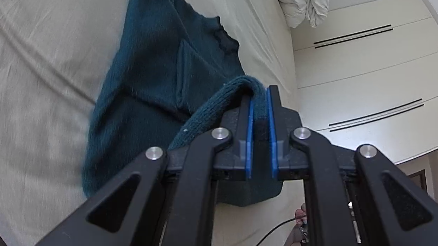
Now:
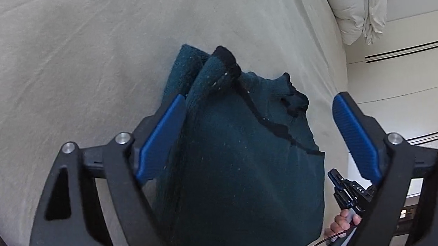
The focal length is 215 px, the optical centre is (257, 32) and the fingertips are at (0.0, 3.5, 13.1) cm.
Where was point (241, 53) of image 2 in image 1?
out of view
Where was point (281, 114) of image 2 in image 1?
[214, 47]
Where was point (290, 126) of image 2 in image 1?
[223, 61]
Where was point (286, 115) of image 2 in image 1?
[218, 49]
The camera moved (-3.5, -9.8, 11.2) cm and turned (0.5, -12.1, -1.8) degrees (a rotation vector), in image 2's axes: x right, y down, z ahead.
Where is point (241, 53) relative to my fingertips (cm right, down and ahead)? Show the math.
In image 1: out of view, so can't triangulate
Estimated depth ~ 25.2 cm
Right of the camera = (x - centre x) * depth / focal length = (241 - 257) * 25.2 / 215 = -1.9 cm
Down from the camera = (y - centre y) * depth / focal length = (53 - 32) * 25.2 / 215 = 2.5 cm
From the fingertips = (right, down, depth) - fingertips = (-1.9, 2.5, 25.2) - (0.0, 3.5, 13.1) = (-1.9, -1.0, 12.1) cm
If I closed now, would that point be between the fingertips? no
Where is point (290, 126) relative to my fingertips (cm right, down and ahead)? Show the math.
In image 1: (223, 61)
Lens distortion: too large to triangulate
Estimated depth ~ 31.9 cm
Right of the camera ~ 5.3 cm
Down from the camera ~ 15.1 cm
From the fingertips = (right, down, depth) - fingertips = (5.3, 15.1, 31.9) - (0.0, 3.5, 13.1) = (5.3, 11.6, 18.8) cm
If I closed now, would that point be between the fingertips? no
